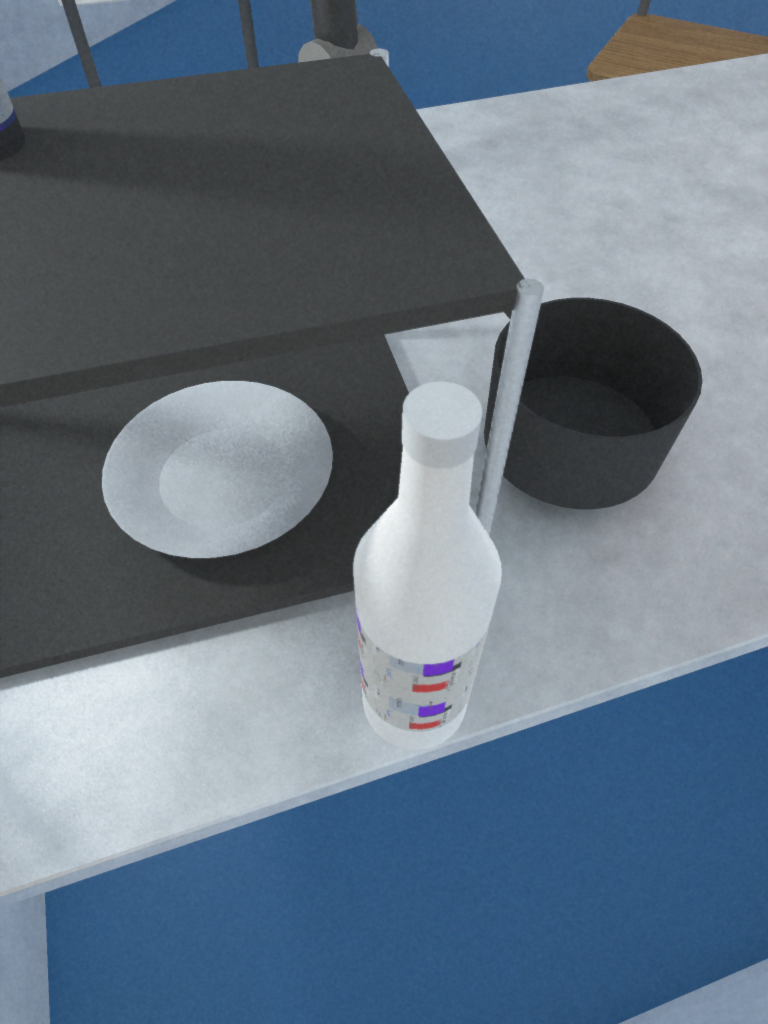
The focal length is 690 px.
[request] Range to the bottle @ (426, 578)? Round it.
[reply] 32 centimetres
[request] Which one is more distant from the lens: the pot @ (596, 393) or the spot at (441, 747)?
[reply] the pot @ (596, 393)
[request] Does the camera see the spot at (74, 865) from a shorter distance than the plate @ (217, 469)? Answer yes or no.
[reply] yes
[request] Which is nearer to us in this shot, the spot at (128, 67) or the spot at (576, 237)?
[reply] the spot at (576, 237)
